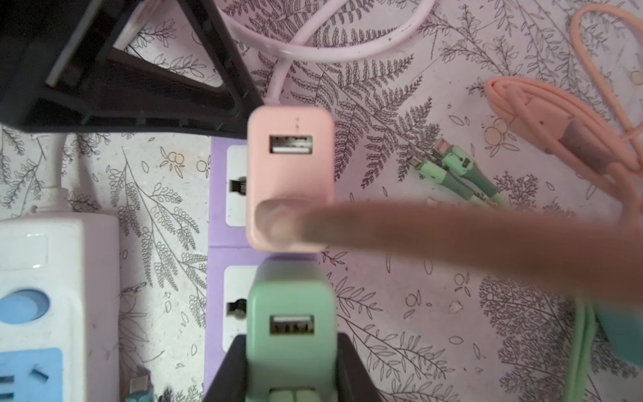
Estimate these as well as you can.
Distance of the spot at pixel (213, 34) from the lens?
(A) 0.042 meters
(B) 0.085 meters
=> B
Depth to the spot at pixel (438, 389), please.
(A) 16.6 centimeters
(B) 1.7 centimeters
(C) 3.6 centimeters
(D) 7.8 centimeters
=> A
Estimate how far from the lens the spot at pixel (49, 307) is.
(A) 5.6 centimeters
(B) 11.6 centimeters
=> B
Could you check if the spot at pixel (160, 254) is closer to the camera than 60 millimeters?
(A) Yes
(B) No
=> B
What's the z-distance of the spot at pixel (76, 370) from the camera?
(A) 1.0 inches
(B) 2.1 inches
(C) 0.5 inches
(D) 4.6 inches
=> D
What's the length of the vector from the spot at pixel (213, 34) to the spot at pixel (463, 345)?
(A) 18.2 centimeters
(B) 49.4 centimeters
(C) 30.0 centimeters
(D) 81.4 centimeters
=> A
